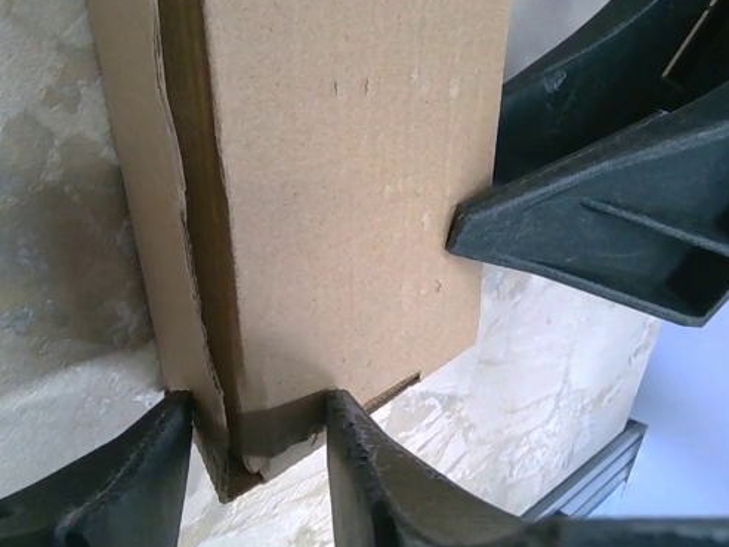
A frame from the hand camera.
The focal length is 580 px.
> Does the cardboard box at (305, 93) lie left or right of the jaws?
That's right.
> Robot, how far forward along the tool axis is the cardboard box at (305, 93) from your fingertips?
2.2 centimetres forward.
